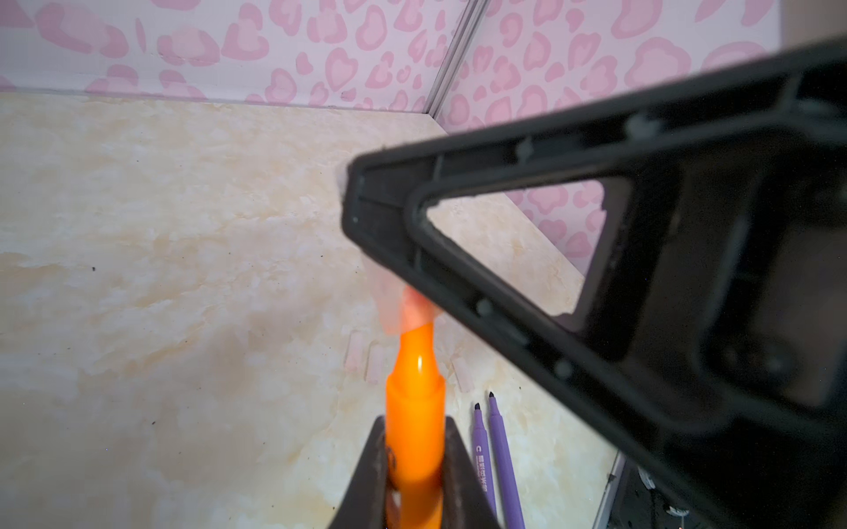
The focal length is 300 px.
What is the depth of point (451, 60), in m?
0.728
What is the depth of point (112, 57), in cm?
38.5
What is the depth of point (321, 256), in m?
0.370
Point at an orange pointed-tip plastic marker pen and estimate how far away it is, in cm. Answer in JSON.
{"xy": [419, 491], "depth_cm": 6.7}
